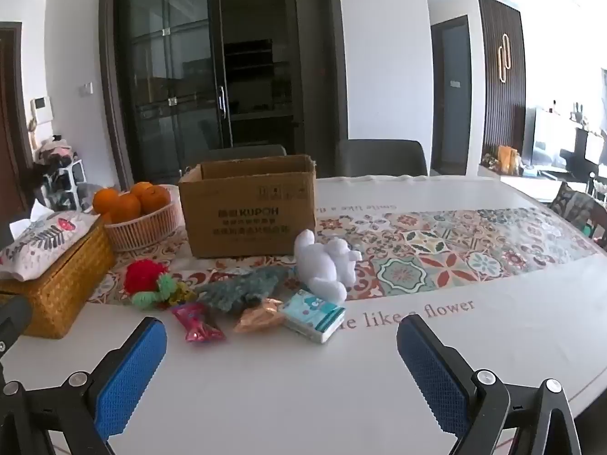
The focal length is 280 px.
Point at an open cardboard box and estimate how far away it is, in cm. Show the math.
Location: (247, 206)
Endpoints: (182, 207), (315, 203)
Span in the image = √((315 − 182)² + (207 − 203)²) = 133 px
Actual span ≈ 22.6 cm
Depth = focal length × actual span / span in the image = 280 × 22.6 / 133 = 47.6 cm
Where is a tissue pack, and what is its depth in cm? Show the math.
Location: (314, 316)
Endpoints: (285, 302), (337, 328)
Span in the image = √((337 − 285)² + (328 − 302)²) = 58 px
Actual span ≈ 7.5 cm
Depth = focal length × actual span / span in the image = 280 × 7.5 / 58 = 36.2 cm
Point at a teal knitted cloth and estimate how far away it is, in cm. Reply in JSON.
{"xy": [243, 286], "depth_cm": 37.2}
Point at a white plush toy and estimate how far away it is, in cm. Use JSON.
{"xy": [325, 263], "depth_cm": 39.4}
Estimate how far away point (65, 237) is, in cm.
38.0
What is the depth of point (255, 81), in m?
1.766
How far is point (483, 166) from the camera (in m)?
2.299
